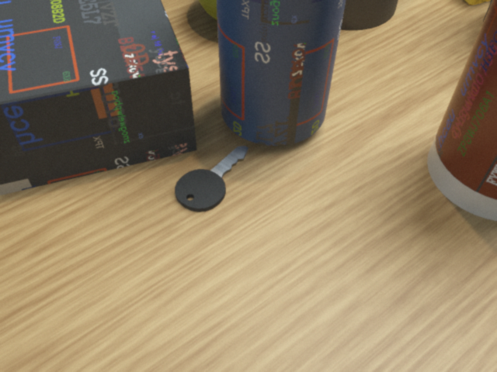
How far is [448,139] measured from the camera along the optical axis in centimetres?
24.6

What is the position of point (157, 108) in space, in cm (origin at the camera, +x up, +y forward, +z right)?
(3.8, 24.6, -4.5)

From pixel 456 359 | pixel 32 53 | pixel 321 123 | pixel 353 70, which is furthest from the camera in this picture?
pixel 353 70

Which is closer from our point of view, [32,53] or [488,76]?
[488,76]

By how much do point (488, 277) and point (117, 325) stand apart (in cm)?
16.7

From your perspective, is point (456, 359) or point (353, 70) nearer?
point (456, 359)

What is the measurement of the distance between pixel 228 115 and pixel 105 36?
74 millimetres

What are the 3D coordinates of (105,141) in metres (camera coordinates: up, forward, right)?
(0.022, 0.251, -0.072)

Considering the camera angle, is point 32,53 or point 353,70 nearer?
point 32,53

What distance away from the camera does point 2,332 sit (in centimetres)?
21.1

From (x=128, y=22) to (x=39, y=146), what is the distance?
3.04 inches

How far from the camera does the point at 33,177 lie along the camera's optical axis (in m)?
0.254

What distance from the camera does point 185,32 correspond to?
349mm

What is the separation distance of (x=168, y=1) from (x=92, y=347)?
0.263 m

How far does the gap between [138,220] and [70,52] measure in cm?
8.7

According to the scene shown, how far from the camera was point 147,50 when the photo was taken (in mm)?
241

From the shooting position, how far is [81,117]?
0.236 m

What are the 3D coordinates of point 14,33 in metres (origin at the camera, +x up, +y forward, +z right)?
(0.075, 0.249, -0.116)

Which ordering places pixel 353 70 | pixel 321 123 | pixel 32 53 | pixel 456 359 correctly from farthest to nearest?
pixel 353 70, pixel 321 123, pixel 32 53, pixel 456 359

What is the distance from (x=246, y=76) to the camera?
0.242 metres

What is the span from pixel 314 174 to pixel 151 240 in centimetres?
9.2

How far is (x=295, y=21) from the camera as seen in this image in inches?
8.45

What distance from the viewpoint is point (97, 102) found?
0.232 metres
